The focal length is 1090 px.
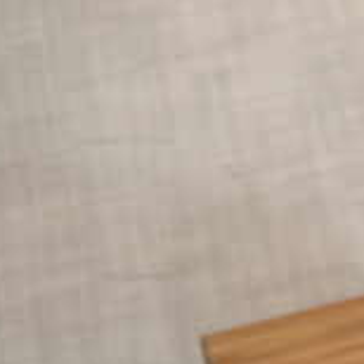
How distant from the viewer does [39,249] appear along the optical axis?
242 millimetres

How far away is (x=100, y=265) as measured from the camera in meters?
0.24

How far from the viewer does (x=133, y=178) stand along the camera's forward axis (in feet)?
0.79

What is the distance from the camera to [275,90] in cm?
23.9

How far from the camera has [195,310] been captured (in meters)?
0.23
